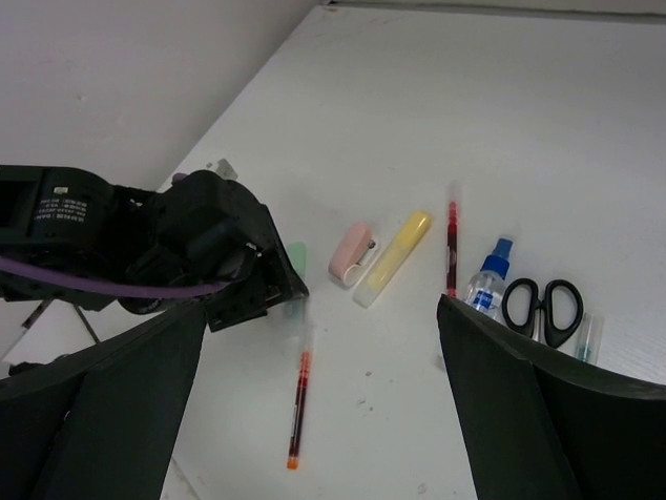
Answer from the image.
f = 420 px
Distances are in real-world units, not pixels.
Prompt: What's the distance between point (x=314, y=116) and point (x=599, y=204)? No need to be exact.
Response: ~405 mm

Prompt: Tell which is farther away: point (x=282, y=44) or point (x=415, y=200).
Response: Point (x=282, y=44) sits farther back.

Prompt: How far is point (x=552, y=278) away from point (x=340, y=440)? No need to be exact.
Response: 244 mm or so.

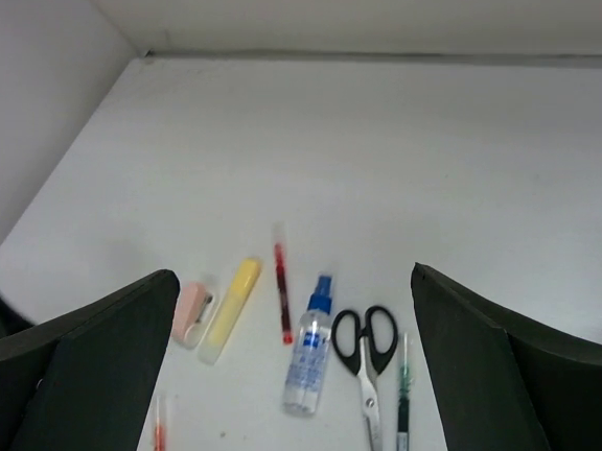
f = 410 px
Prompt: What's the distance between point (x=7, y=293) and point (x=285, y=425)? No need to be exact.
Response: ~489 mm

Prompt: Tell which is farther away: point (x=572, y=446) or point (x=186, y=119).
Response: Point (x=186, y=119) sits farther back.

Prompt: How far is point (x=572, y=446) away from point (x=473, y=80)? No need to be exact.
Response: 495 mm or so.

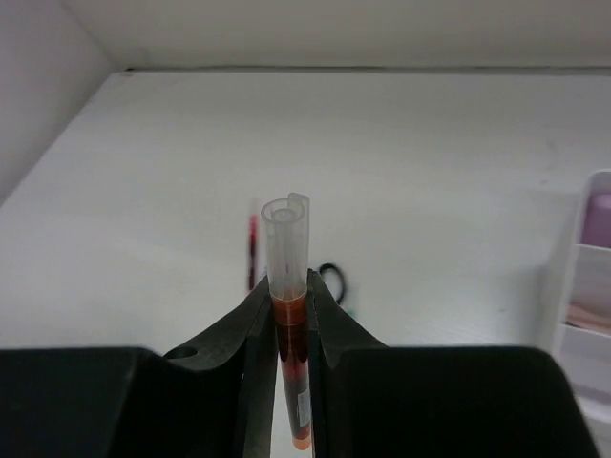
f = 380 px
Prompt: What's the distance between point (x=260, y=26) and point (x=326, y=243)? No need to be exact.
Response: ~396 mm

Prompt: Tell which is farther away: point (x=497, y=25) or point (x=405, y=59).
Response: Point (x=405, y=59) sits farther back.

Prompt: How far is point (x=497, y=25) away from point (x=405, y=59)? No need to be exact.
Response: 130 mm or so.

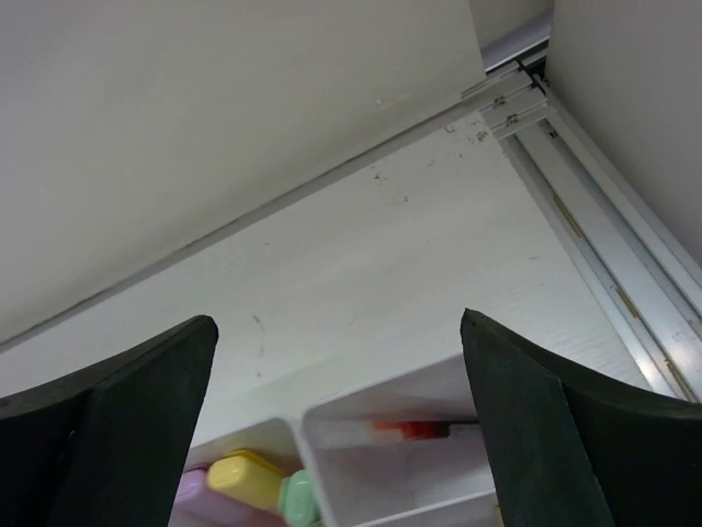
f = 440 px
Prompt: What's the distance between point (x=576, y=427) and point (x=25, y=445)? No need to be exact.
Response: ~88 mm

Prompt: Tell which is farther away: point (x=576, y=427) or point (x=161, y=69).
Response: Point (x=161, y=69) sits farther back.

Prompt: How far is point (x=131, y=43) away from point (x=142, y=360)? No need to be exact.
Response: 318 mm or so.

